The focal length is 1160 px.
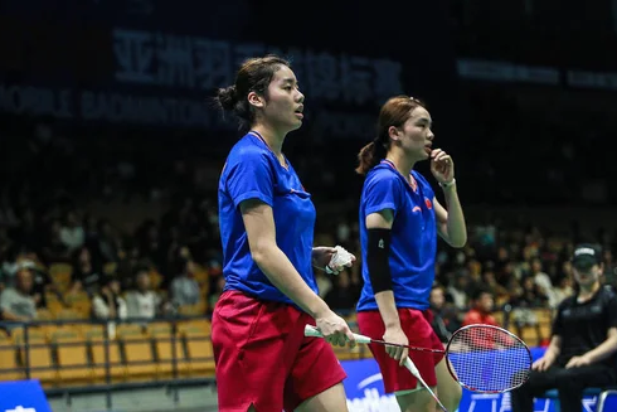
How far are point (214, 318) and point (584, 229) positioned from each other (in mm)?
20485

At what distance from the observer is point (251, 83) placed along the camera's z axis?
369 centimetres

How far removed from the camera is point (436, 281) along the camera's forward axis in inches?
580

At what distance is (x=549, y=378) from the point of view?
689 centimetres

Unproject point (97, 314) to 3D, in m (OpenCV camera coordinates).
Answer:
(-2.05, 1.05, 11.34)

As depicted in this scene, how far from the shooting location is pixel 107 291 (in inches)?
459

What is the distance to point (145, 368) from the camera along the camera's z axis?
10557 mm

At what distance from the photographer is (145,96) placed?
14.5m

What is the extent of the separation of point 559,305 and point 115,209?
10.3 m

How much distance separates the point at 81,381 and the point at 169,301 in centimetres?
237

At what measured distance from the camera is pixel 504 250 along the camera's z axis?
694 inches

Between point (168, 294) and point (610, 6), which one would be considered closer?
point (168, 294)

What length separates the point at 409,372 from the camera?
4.50 meters

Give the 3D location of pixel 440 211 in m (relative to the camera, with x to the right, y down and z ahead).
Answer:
(0.58, 0.02, 5.08)

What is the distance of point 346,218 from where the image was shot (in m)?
17.8

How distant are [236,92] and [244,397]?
976 mm

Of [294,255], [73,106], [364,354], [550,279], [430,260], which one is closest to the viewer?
[294,255]

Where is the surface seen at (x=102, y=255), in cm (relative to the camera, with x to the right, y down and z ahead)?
(-234, 56, 1325)

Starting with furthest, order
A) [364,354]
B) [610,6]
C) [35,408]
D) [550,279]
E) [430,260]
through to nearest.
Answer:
[610,6], [550,279], [364,354], [35,408], [430,260]

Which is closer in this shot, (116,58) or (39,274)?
(39,274)

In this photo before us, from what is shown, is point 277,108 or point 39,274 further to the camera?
point 39,274

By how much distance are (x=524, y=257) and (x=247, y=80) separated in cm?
1520

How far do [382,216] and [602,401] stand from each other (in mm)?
2818
